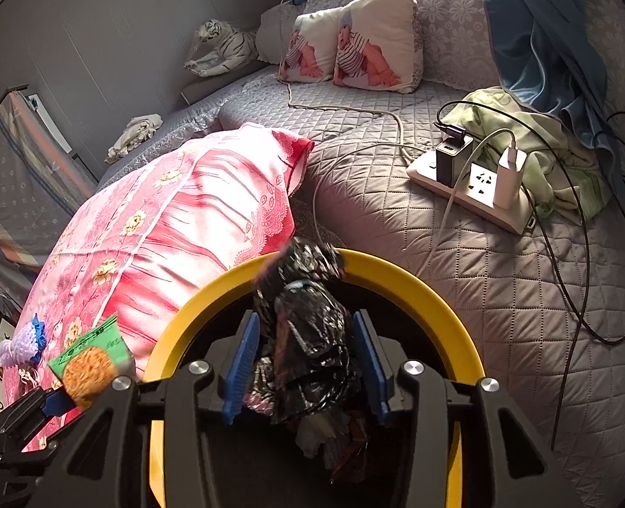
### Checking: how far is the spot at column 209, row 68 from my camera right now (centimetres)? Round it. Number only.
160

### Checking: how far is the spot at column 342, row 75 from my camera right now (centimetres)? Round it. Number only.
80

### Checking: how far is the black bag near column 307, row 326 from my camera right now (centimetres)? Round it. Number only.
11

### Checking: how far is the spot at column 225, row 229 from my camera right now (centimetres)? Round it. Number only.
32

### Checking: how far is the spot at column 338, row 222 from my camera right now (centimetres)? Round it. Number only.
48

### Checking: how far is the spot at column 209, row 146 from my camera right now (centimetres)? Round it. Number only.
39

